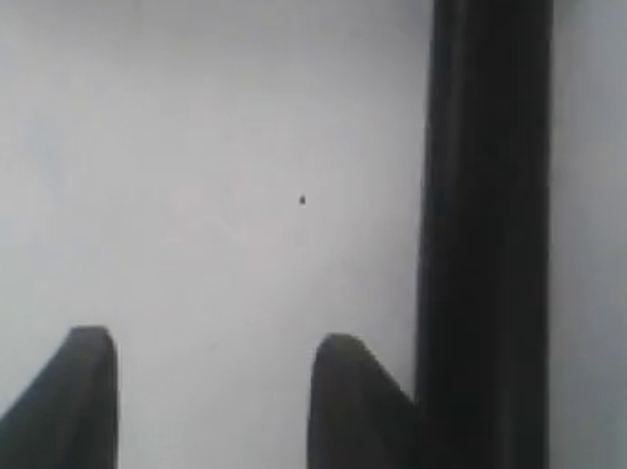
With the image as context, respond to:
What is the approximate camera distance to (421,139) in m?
0.171

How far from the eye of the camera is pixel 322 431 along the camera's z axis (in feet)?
0.383

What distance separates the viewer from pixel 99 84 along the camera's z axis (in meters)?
0.166

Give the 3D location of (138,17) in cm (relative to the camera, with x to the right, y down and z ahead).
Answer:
(-3.3, -4.1, 16.5)

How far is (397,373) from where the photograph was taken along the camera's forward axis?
176 millimetres

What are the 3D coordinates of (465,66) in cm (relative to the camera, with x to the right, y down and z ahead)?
(2.4, -2.7, 14.9)

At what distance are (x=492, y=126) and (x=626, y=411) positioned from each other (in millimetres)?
65

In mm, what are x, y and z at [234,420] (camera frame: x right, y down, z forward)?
(-15, 36, 175)

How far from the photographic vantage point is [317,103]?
6.64 inches

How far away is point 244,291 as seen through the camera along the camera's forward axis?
0.172 metres

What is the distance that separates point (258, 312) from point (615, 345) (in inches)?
2.62

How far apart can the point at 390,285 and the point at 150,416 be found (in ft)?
0.173

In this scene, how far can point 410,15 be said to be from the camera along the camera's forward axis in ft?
0.550

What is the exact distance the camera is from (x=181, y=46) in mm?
166

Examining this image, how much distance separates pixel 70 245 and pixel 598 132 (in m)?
0.101

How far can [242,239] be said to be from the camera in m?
0.171

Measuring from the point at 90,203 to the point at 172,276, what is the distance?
0.069 feet

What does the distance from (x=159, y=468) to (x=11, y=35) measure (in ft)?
0.288
